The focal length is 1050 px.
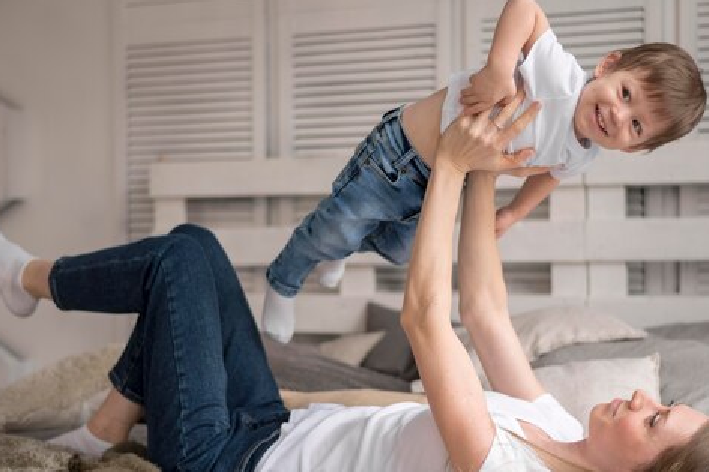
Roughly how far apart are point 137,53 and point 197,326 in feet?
7.08

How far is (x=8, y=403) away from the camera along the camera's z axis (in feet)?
8.29

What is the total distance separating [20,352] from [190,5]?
4.67 ft

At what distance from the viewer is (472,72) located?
176 cm

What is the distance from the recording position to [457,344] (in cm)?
151

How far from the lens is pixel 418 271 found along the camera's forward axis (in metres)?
1.55

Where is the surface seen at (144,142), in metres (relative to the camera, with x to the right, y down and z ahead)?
(-0.74, -0.33, 3.73)

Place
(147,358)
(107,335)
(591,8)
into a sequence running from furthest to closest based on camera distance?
(107,335) > (591,8) > (147,358)

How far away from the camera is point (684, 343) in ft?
8.08

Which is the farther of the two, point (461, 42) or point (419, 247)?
point (461, 42)

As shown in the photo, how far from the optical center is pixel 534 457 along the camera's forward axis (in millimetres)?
1510

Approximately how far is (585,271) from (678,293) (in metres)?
0.28

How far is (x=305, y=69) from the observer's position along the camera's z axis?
3502 mm

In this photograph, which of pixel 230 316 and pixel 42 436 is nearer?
pixel 230 316

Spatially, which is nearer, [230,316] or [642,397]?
[642,397]

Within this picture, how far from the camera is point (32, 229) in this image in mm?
3877

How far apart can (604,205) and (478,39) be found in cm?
66

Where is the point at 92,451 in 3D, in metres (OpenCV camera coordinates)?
(-0.49, 0.41, 1.99)

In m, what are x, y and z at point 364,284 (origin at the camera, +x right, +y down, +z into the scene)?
(0.03, 0.16, 3.34)

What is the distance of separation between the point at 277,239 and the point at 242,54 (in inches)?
26.4

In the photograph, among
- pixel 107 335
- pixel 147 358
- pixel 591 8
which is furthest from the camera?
pixel 107 335

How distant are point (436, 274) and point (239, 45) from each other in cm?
223

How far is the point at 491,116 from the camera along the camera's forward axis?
5.54 ft
